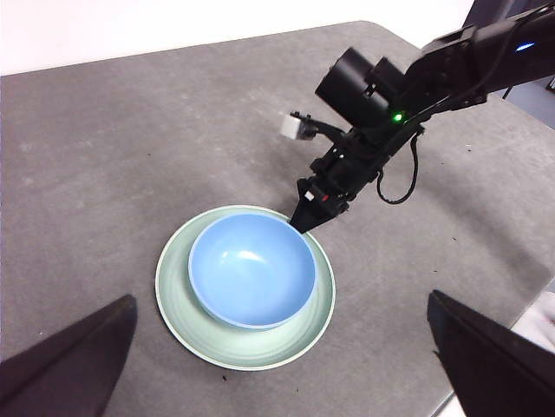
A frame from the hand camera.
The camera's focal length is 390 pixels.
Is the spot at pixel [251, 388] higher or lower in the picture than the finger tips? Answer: lower
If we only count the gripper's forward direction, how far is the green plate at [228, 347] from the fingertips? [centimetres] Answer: 23.2
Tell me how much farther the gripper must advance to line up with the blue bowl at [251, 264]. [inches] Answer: 13.1
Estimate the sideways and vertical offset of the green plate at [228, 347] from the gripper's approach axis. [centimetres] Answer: 5.9 to the left, then 20.9 down
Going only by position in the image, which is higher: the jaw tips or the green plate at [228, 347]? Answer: the jaw tips
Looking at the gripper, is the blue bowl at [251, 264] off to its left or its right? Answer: left
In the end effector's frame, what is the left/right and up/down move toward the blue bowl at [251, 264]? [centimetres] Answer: 4.1 to the left, then 16.7 down
